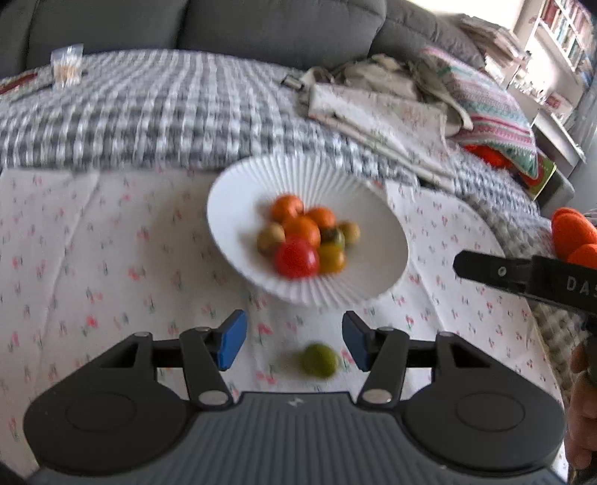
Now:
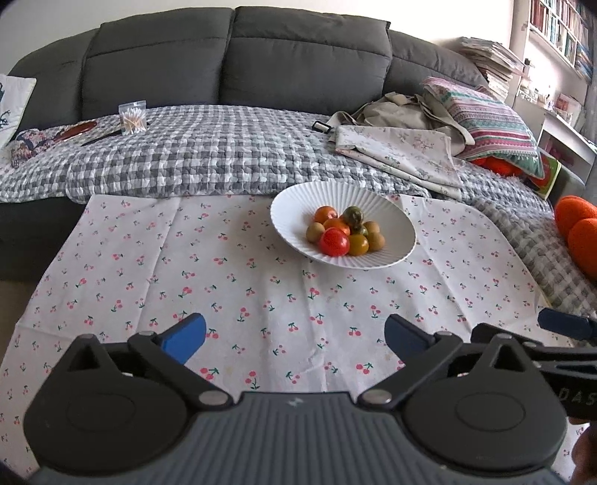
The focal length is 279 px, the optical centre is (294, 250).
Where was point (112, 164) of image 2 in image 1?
[27, 128]
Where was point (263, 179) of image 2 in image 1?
[207, 148]
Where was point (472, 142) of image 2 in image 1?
[470, 126]
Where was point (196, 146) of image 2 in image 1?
[127, 101]
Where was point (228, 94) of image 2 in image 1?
[187, 37]
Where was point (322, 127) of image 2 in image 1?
[293, 84]
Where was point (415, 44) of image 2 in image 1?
[413, 10]
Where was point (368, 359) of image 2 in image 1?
hidden
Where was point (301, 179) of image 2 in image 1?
[258, 150]
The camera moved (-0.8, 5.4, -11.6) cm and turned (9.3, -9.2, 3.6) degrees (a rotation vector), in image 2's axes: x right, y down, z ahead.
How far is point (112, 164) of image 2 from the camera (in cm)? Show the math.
In image 1: (27, 128)
Lens distortion: too large to triangulate
Depth ≈ 42.2 cm
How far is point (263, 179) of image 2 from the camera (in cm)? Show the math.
In image 1: (207, 148)
Lens distortion: too large to triangulate
Depth ≈ 46.9 cm
